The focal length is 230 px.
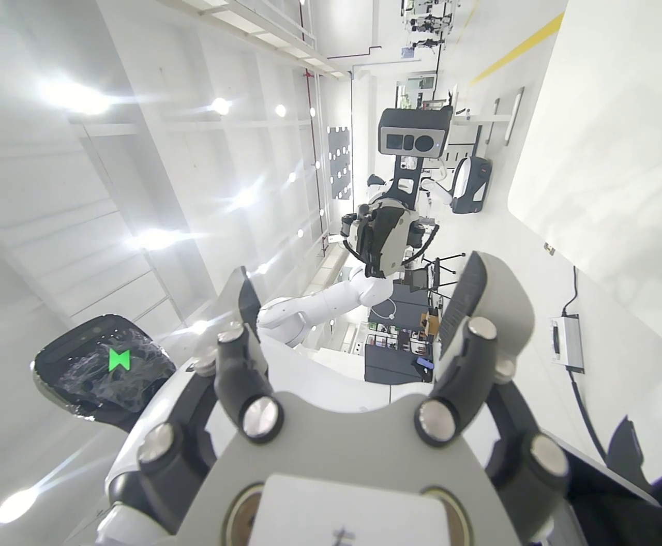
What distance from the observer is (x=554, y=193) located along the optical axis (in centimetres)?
41.8

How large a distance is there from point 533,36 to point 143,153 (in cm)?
439.1

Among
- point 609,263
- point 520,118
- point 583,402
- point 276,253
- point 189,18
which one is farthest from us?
point 276,253

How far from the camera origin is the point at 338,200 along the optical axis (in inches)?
311.46

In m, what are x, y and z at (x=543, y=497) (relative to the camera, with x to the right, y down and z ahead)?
(0.051, 0.064, 0.061)

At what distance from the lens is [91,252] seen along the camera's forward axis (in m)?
2.485

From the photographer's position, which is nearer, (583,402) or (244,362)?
(244,362)

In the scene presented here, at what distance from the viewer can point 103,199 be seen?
8.624ft

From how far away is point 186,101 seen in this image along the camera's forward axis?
138.79 inches

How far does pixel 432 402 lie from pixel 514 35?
11.668 ft

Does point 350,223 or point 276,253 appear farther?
point 276,253

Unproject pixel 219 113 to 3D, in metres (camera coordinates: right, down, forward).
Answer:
(-2.323, -2.503, 4.050)

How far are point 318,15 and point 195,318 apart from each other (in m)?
7.658

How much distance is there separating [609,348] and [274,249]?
6.050 metres

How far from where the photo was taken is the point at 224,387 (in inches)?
3.00

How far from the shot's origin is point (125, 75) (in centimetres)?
262.3

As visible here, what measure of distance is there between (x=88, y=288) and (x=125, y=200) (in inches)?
45.22

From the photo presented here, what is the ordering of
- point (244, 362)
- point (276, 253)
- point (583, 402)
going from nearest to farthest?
point (244, 362) → point (583, 402) → point (276, 253)

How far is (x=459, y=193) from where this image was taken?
108.30 inches

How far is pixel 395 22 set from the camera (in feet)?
18.670

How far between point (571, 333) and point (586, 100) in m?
1.344

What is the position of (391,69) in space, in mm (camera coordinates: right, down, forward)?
(1102, -5046, 6219)
